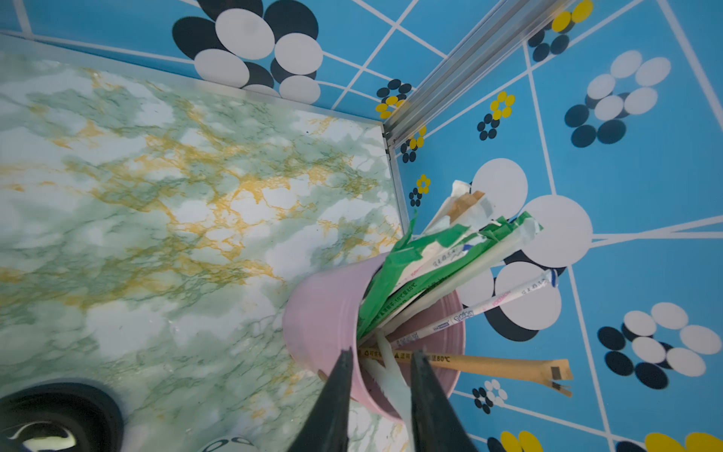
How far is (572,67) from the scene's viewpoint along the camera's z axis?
0.27 meters

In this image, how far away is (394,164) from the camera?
47.9 centimetres

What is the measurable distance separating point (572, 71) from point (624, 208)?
0.465 feet

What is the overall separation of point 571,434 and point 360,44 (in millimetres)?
484

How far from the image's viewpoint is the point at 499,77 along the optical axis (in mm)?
325

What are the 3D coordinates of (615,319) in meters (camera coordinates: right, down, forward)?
(0.228, 0.092, 0.246)

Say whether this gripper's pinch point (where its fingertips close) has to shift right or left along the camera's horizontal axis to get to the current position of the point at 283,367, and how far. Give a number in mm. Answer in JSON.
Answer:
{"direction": "left", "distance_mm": 99}

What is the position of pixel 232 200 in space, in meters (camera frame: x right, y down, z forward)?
(-0.159, -0.019, 0.269)

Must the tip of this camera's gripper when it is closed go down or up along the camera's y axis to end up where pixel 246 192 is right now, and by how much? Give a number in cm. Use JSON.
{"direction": "up", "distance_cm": 7.9}

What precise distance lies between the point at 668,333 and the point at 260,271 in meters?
0.38

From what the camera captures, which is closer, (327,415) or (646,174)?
(327,415)

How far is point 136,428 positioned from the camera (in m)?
0.19

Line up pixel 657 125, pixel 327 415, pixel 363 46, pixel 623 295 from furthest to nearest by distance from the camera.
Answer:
pixel 363 46
pixel 623 295
pixel 657 125
pixel 327 415

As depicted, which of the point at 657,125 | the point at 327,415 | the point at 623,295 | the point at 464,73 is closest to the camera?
the point at 327,415

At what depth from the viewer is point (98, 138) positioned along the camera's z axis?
221mm

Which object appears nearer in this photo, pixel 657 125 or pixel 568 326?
pixel 657 125

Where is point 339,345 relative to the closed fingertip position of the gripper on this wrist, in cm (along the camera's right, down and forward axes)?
(-2.6, 2.5, 6.5)

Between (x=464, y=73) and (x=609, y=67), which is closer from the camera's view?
(x=609, y=67)

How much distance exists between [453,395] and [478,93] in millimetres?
431

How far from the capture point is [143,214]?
225mm

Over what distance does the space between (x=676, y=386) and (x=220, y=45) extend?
53.2 centimetres

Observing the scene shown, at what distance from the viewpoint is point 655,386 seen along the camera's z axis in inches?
8.89

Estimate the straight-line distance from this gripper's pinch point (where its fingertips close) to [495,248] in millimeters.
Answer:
104

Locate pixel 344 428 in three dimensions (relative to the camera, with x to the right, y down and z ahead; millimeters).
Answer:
(-11, 56, 72)

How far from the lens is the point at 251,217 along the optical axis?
276 millimetres

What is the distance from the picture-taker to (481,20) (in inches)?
11.90

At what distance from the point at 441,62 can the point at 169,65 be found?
0.33 m
